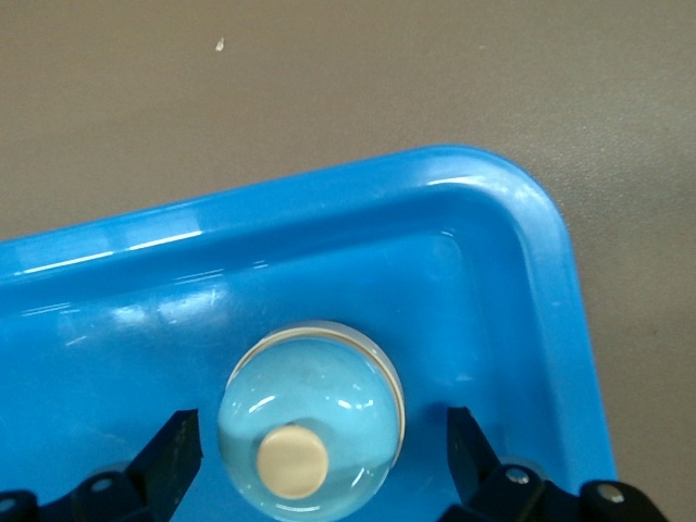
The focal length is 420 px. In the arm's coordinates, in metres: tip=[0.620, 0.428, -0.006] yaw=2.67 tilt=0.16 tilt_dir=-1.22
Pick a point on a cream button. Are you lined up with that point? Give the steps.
Cream button: at (294, 457)
Where the gripper would land: (322, 415)
Error right in the picture ≈ 0.000 m
Error up in the picture ≈ 0.007 m, ignoring height (the point only appears below the landing spot because of the viewpoint)
Picture right, in the arm's axes = (cos(yaw), sin(yaw)) = (cos(2.67), sin(2.67)) = (-0.891, 0.454)
Picture up, in the arm's axes = (-sin(yaw), cos(yaw)) = (-0.454, -0.891)
Move = error right × picture right + error up × picture up = 0.000 × (-0.891, 0.454) + 0.007 × (-0.454, -0.891) = (-0.003, -0.006) m
Target = tip + move = (0.620, 0.428) + (-0.003, -0.006) = (0.617, 0.422) m
Distance to move = √((-0.003)² + (-0.006)²) = 0.007 m
Lined up (within 0.02 m)? 0.007 < 0.02, so yes
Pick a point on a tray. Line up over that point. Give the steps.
Tray: at (433, 249)
Where the gripper would land: (322, 415)
Error right in the picture ≈ 0.042 m
Error up in the picture ≈ 0.064 m
Picture right, in the arm's axes = (cos(yaw), sin(yaw)) = (cos(2.67), sin(2.67)) = (-0.891, 0.454)
Picture up, in the arm's axes = (-sin(yaw), cos(yaw)) = (-0.454, -0.891)
Move = error right × picture right + error up × picture up = 0.042 × (-0.891, 0.454) + 0.064 × (-0.454, -0.891) = (-0.066, -0.038) m
Target = tip + move = (0.620, 0.428) + (-0.066, -0.038) = (0.554, 0.390) m
Distance to move = √((-0.066)² + (-0.038)²) = 0.076 m
Lined up before moving (within 0.02 m)? 0.076 ≥ 0.02, so no
